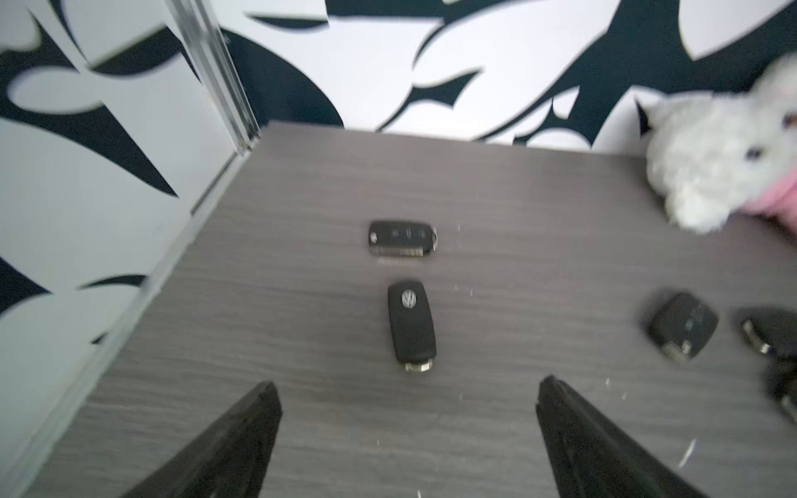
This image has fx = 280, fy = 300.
Is the gripper going to be short of the black plastic car key fob at pixel column 685, row 320 even after moving 8 cm in the direction it points? -> yep
How far is the black plastic car key fob at pixel column 685, row 320 displaced sideways from the gripper fingers? -> 23.8 cm right
